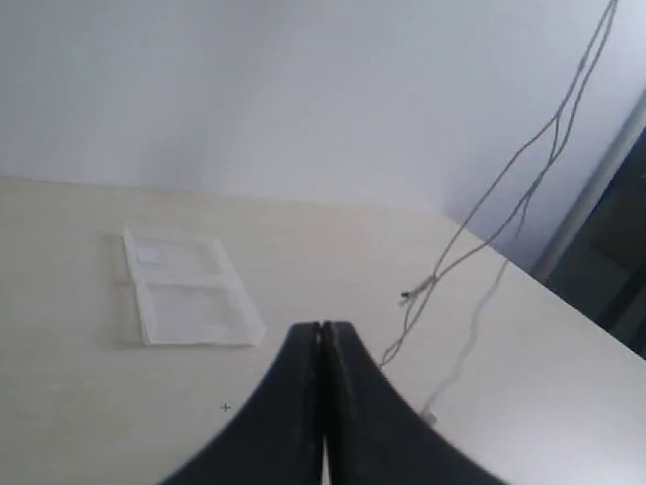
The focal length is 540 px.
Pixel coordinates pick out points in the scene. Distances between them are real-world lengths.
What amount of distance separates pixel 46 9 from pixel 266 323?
392mm

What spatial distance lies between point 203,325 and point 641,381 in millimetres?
648

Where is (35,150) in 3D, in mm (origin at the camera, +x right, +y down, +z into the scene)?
(-331, -106, 623)

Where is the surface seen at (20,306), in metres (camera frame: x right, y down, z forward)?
(-0.253, 0.053, 0.459)

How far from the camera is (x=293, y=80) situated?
0.769 m

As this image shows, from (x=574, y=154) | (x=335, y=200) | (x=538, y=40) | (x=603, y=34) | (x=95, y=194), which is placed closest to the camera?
(x=95, y=194)

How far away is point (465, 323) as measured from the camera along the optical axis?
0.749 m

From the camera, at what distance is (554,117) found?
4.021 ft

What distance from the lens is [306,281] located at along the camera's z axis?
681 mm

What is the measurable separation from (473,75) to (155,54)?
59.4cm

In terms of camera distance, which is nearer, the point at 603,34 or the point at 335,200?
the point at 335,200

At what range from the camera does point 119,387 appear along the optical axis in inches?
16.73

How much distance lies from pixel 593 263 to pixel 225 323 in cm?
387.2

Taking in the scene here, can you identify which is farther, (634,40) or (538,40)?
(634,40)

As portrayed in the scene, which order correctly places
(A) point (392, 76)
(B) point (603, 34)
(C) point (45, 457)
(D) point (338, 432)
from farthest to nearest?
(B) point (603, 34) > (A) point (392, 76) > (C) point (45, 457) > (D) point (338, 432)

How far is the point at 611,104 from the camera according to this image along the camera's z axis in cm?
133.9

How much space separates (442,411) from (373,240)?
371mm

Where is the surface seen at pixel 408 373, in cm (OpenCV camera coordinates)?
(9.1, 14.0, 59.1)

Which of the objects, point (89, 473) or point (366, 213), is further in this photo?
point (366, 213)

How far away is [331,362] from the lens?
9.7 centimetres

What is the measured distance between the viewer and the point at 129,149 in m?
0.688

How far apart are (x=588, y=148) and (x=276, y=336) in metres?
1.164

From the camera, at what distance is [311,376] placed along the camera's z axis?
0.093m
